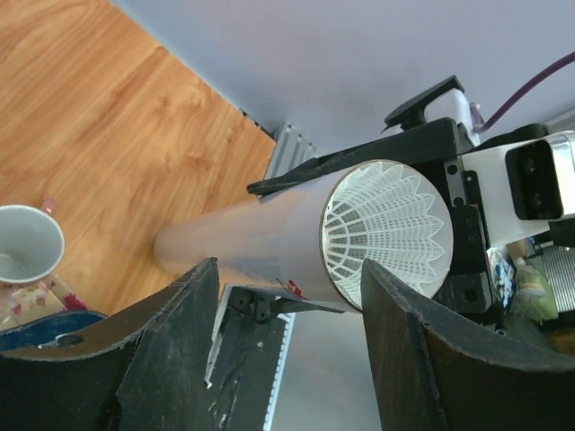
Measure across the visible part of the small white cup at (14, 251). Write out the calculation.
Actual size ≈ 7.1 cm
Endpoints: (14, 205), (14, 289)
Apparent size = 289 - 205 = 84 px
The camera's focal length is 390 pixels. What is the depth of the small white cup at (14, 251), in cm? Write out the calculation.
Distance = focal length * actual size / apparent size = 390 * 7.1 / 84 = 33.0 cm
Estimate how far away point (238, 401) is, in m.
0.49
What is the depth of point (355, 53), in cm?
65.7
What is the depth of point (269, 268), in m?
0.19
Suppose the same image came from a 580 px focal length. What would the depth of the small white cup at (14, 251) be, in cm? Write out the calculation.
Distance = focal length * actual size / apparent size = 580 * 7.1 / 84 = 49.0 cm
